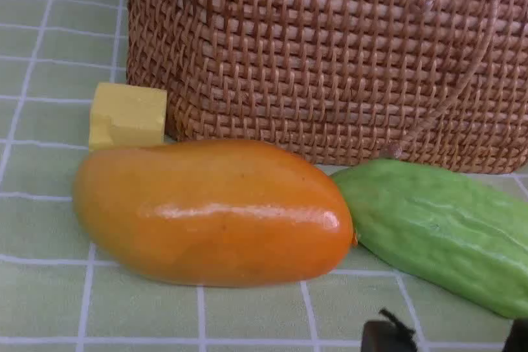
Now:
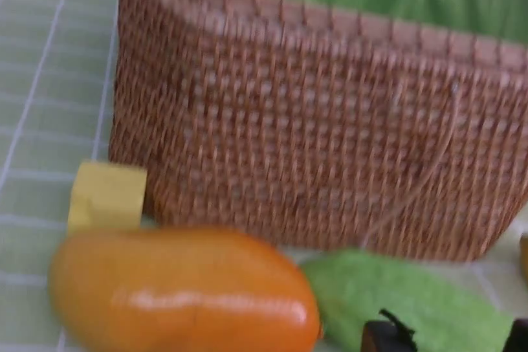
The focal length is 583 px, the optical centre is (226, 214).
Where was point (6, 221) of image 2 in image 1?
[27, 144]
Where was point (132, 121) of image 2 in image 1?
[148, 41]
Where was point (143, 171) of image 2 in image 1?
[162, 90]
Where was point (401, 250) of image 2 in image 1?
[436, 162]
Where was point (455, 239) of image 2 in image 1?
[494, 150]
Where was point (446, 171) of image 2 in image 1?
[484, 78]
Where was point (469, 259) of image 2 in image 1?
[508, 169]
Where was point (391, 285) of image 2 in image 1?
[428, 192]
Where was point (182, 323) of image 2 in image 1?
[211, 232]
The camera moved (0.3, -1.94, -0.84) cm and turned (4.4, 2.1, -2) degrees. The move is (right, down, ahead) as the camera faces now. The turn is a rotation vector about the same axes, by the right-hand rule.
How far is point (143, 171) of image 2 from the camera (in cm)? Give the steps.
Match in image 1: (162, 90)
Lens distortion: small
Corrected for the turn = (162, 90) rotated by (-4.4, -2.1, 2) degrees = (145, 133)
Parallax in y = 133 - 171 = -38 px
Pixels from centre = 133 - 214 = -81 px
Depth = (focal length × move down - pixels from centre × move ahead) / parallax = (583 × (-1.94) - (-81) × (-0.84)) / (-38) = (-1131.02 - 68.04) / (-38) = -1199.06 / (-38) = 31.6 cm
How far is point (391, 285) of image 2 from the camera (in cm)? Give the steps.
Match in image 1: (428, 192)
Lens distortion: small
Corrected for the turn = (428, 192) rotated by (-4.4, -2.1, 2) degrees = (404, 243)
Parallax in y = 243 - 285 = -42 px
Pixels from centre = 243 - 214 = 29 px
Depth = (focal length × move down - pixels from centre × move ahead) / parallax = (583 × (-1.94) - 29 × (-0.84)) / (-42) = (-1131.02 - (-24.36)) / (-42) = -1106.66 / (-42) = 26.3 cm
